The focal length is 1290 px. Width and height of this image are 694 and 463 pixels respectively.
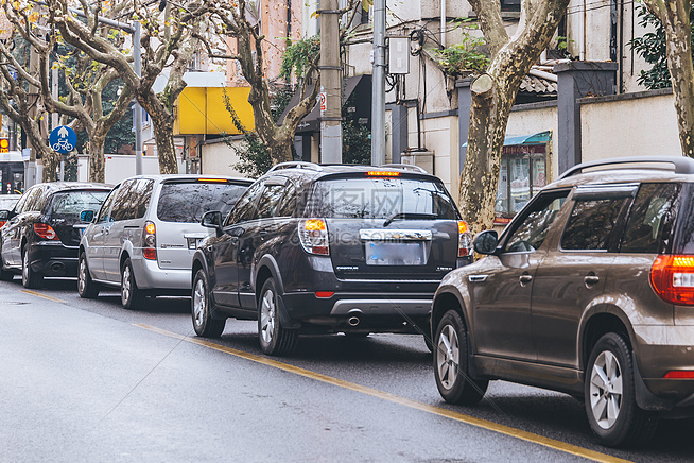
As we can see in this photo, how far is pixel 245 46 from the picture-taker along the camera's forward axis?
79.5 feet

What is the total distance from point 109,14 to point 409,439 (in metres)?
28.6

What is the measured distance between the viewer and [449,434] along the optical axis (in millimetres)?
8093

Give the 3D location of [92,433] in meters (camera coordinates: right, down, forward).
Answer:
(-1.58, 1.26, 8.01)

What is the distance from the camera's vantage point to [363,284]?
1141 centimetres

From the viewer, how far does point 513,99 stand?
1801 centimetres

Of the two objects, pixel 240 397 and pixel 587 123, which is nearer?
pixel 240 397

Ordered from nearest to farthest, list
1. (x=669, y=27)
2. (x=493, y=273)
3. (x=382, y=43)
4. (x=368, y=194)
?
(x=493, y=273) → (x=368, y=194) → (x=669, y=27) → (x=382, y=43)

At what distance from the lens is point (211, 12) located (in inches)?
1010

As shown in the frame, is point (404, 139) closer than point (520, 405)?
No

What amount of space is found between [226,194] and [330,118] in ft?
9.07

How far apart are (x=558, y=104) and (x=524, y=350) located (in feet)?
46.6

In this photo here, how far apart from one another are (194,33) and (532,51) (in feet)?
41.4

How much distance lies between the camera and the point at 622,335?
741 centimetres

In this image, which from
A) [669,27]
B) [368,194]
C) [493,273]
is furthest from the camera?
[669,27]

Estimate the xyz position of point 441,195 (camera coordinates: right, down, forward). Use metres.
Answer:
(0.88, -0.33, 12.01)

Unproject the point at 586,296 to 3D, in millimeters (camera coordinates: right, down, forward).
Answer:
(1409, 384, 7673)

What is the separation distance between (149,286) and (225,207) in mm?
1411

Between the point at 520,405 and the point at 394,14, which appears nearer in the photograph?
the point at 520,405

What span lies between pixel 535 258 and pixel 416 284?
3205 millimetres

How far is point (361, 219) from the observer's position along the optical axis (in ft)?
37.9

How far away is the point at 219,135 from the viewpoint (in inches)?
1565

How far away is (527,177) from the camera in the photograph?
2364 cm
